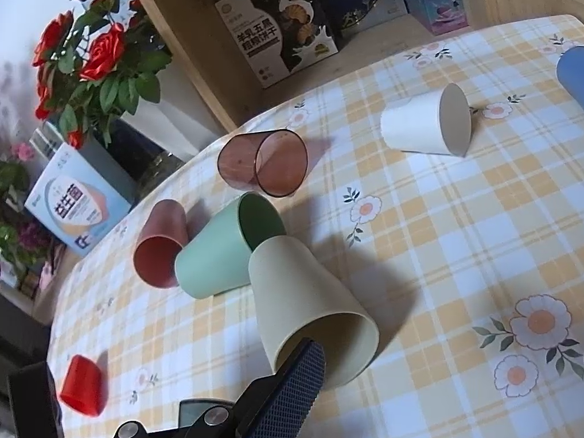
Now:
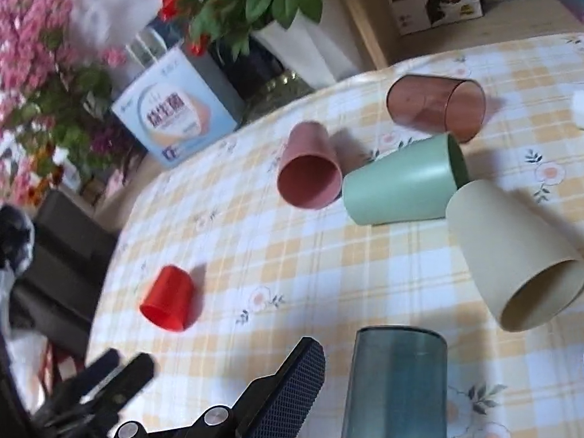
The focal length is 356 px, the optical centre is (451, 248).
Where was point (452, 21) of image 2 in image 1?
[310, 63]
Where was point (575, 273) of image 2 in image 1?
[366, 323]
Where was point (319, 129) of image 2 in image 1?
[172, 207]
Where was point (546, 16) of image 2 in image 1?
[399, 36]
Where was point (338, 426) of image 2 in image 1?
out of view
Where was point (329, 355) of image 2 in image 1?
hidden
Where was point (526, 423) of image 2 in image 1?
out of view
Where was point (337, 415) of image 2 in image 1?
out of view
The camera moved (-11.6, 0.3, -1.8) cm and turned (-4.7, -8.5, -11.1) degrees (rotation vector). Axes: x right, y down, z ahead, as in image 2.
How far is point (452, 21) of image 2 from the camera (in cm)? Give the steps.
Match in image 1: (310, 63)
Lens distortion: too large to triangulate
Depth: about 61.4 cm
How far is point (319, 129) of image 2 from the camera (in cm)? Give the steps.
Match in image 1: (172, 207)
Lens distortion: too large to triangulate
Depth: about 38.8 cm
